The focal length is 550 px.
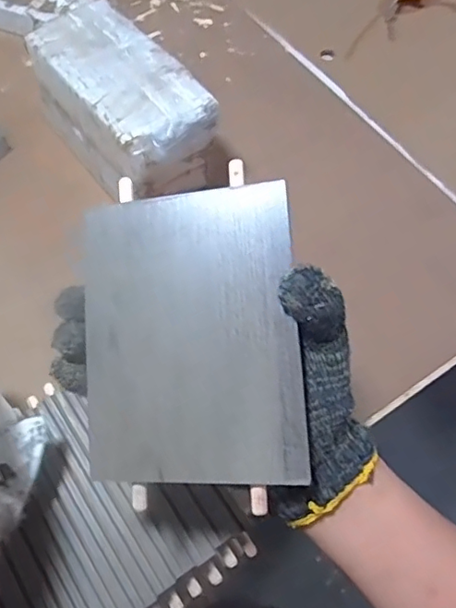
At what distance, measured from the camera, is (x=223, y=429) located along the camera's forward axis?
0.283 m

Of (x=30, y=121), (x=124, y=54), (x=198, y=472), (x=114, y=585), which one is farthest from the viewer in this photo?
(x=30, y=121)

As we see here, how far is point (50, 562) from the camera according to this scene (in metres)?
0.347

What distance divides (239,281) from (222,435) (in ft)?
0.258

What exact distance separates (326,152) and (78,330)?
475 millimetres

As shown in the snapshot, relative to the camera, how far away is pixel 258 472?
0.279m

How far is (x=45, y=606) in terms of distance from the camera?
1.104 feet

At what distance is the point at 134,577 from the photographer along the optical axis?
0.351 meters

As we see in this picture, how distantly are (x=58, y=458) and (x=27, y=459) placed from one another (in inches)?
1.69

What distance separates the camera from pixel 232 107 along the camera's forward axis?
2.284 ft

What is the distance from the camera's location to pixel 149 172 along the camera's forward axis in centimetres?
52.6

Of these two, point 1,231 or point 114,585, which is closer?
point 114,585

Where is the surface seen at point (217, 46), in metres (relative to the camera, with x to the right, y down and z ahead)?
(-0.018, -0.345, 0.743)

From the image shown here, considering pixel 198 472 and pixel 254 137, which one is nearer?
pixel 198 472

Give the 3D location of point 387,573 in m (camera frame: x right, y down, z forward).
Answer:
(0.080, 0.140, 0.303)

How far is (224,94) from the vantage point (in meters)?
0.701

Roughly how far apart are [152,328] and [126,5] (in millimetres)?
639

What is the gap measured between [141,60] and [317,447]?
0.415m

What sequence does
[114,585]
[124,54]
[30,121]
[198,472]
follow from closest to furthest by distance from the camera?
[198,472], [114,585], [124,54], [30,121]

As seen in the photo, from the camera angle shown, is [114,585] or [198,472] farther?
[114,585]

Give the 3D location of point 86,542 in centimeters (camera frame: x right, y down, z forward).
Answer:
(-9.5, 15.7, 35.6)

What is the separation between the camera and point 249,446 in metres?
0.280

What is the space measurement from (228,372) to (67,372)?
9.4 cm
